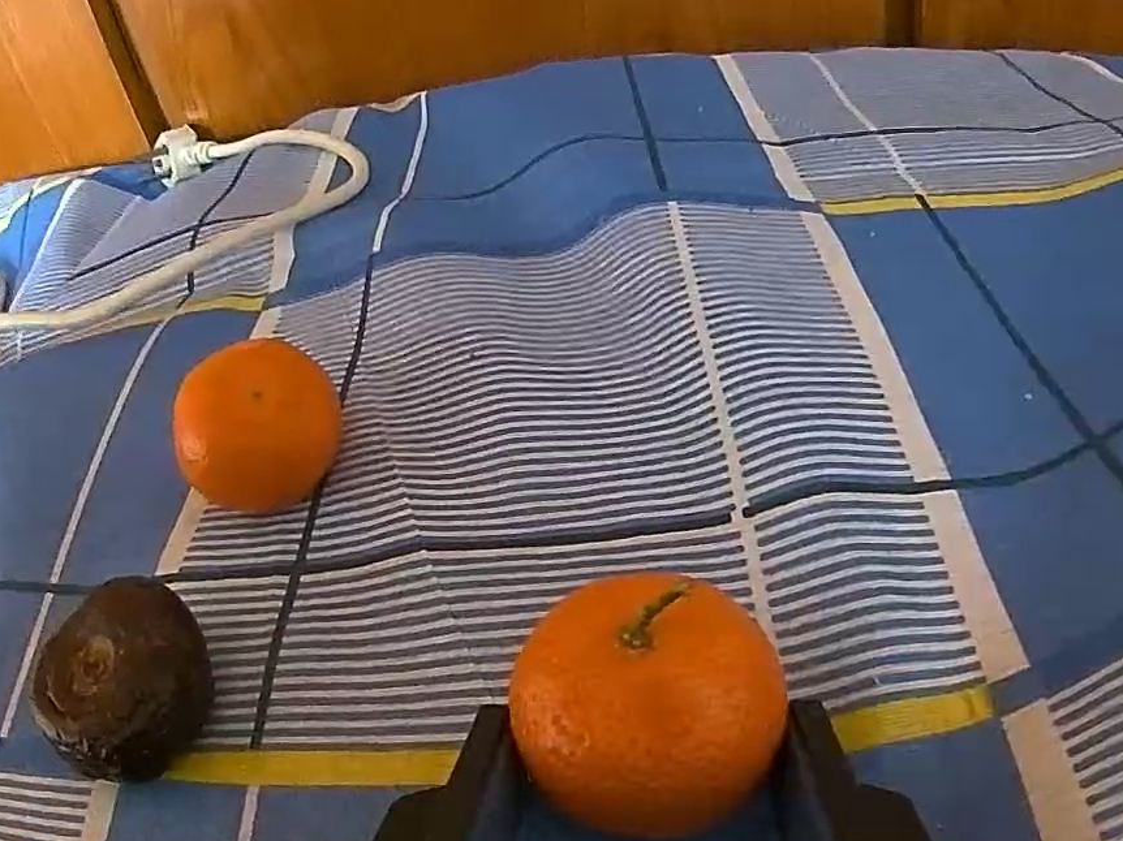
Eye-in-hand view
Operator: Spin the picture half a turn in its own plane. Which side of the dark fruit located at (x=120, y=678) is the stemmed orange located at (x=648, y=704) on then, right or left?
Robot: left
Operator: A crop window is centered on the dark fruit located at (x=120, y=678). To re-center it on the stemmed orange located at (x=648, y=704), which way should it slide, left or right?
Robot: right
